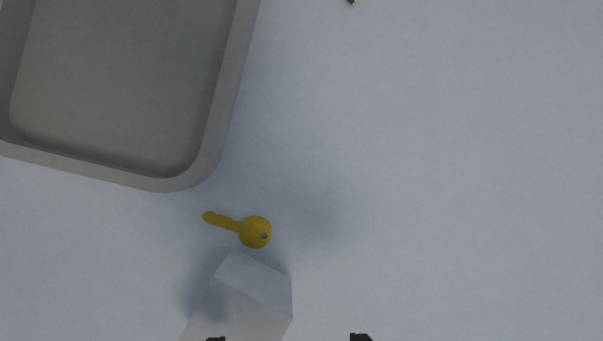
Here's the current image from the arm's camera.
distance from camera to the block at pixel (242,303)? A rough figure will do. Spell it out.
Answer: One hundred sixty-two millimetres
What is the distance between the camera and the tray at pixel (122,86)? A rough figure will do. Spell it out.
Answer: Two hundred eighteen millimetres
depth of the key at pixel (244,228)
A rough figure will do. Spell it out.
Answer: Two hundred twenty millimetres
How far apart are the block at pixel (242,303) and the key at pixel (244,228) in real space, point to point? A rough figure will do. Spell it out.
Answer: Sixty-four millimetres
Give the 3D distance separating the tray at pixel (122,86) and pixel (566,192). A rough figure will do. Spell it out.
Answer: Two hundred eighty-nine millimetres
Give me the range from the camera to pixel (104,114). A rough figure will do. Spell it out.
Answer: Two hundred seventeen millimetres
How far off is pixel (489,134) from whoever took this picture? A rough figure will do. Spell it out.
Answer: Two hundred thirty millimetres
